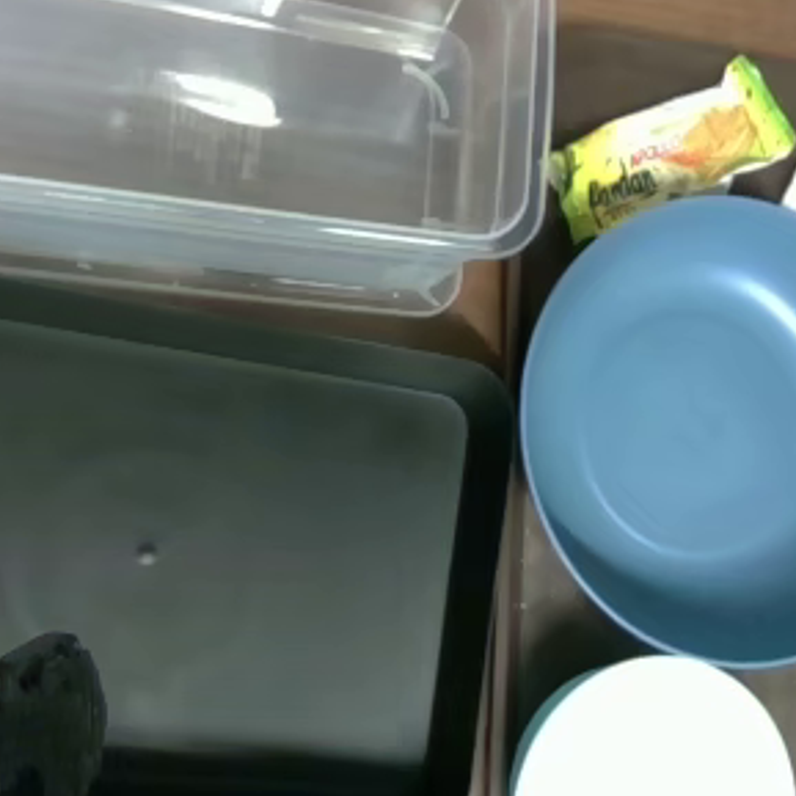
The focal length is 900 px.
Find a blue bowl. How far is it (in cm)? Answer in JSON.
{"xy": [734, 425], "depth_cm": 42.5}
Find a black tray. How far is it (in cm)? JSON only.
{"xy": [28, 458], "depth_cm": 34.8}
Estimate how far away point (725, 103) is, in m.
0.446
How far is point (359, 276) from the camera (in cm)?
37.7
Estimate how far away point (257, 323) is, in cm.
36.8
